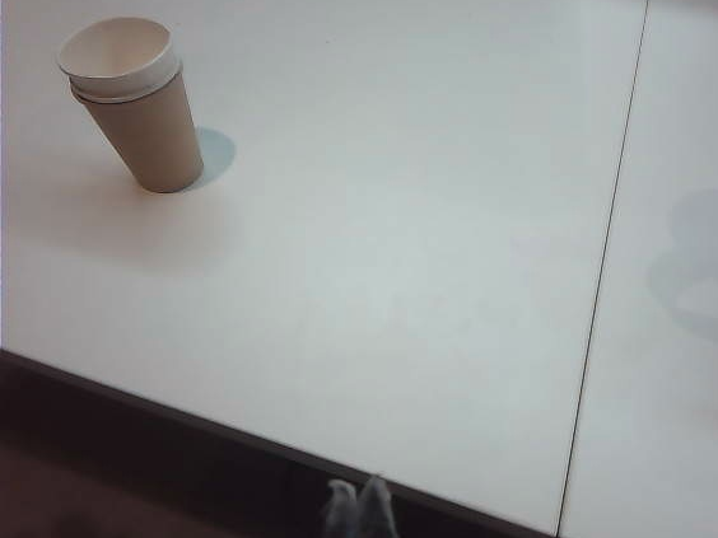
<question>From the camera, how far is the cup, in m?</question>
<answer>0.380 meters</answer>
<question>Looking at the picture, what's the actual width of the cup, in m?</question>
<answer>0.064 meters</answer>
